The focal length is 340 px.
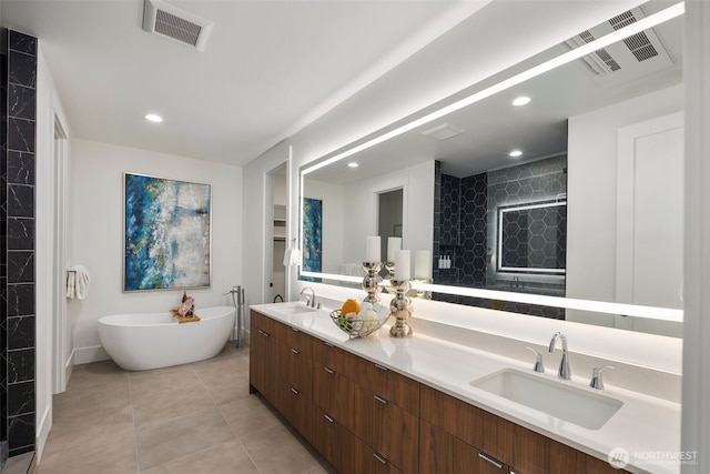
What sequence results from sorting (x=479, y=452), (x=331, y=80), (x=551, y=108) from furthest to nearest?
(x=331, y=80), (x=551, y=108), (x=479, y=452)

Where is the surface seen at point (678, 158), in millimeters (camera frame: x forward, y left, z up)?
(1198, -1148, 280)

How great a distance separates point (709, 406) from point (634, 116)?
3.89 ft

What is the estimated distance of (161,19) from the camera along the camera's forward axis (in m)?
1.86

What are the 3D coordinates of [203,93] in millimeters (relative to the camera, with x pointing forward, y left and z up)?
(2727, 1223, 1156)

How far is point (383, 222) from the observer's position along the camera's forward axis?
250 centimetres

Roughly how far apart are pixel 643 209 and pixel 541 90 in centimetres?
69

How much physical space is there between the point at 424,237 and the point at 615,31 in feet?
4.29

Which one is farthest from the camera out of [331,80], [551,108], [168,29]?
[331,80]

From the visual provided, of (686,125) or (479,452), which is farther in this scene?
(479,452)

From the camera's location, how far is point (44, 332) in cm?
220

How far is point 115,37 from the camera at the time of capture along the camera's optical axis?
2.02 meters

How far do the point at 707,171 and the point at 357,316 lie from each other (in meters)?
1.63

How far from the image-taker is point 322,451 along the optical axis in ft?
6.67

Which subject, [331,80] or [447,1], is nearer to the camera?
[447,1]

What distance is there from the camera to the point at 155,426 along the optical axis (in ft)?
8.36

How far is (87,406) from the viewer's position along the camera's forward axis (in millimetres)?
2852

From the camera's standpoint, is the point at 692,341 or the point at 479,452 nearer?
the point at 692,341

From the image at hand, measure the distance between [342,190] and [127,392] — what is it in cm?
275

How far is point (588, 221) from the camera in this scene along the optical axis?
1461 mm

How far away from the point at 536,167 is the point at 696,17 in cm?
105

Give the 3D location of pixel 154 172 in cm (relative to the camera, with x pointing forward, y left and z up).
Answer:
(434, 257, 83)

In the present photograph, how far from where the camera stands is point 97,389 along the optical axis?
3205 millimetres
